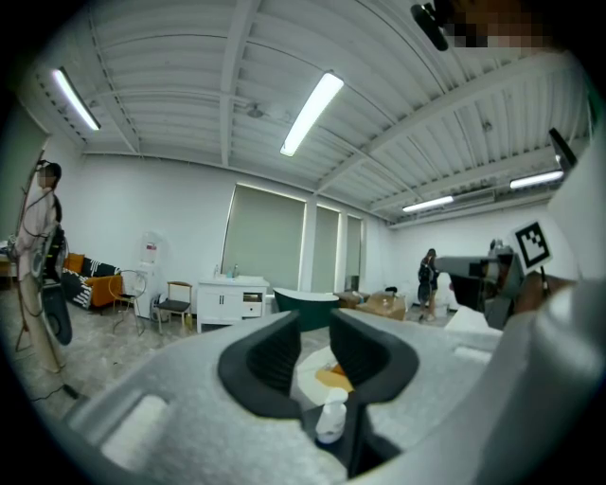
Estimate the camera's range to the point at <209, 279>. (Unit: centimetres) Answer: 168.4 centimetres.
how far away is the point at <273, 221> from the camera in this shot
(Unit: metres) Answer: 2.748 metres.
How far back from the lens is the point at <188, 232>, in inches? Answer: 76.2 inches.
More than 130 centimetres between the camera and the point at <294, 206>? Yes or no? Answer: Yes.
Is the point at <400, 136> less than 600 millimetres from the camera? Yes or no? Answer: No.
